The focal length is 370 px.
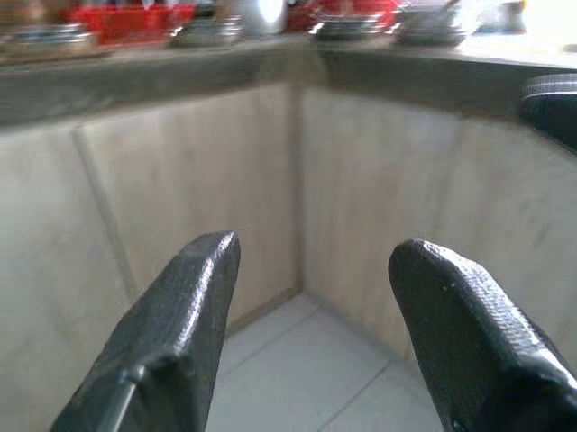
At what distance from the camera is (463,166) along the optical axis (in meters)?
0.606

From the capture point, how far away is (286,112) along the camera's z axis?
86.6cm

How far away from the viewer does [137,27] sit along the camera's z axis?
0.891 m

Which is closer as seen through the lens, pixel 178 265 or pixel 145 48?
pixel 178 265

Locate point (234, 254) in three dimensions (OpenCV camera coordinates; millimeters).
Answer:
(-14, 10, 99)

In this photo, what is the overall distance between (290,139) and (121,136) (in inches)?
15.07

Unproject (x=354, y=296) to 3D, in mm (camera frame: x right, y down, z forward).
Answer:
(176, 211, 971)

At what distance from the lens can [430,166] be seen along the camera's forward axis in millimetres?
655

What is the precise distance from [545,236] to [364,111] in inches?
15.27

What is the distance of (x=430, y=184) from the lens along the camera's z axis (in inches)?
26.35

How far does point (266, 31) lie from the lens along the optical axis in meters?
0.898

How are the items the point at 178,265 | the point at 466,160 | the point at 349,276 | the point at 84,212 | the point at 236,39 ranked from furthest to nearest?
the point at 349,276, the point at 236,39, the point at 84,212, the point at 466,160, the point at 178,265

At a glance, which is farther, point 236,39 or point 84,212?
point 236,39

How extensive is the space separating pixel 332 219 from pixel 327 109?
26.5 centimetres

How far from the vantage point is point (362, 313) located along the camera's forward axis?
3.205ft

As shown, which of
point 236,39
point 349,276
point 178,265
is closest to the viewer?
point 178,265

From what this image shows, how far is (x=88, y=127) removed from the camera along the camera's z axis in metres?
0.648

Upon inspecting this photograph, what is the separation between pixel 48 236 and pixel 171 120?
1.041 feet

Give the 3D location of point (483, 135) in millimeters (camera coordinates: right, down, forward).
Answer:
(301, -126, 559)

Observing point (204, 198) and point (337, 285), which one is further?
point (337, 285)

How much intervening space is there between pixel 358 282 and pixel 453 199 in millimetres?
368

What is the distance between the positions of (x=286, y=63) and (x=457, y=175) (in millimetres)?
434

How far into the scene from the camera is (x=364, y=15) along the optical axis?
0.768m
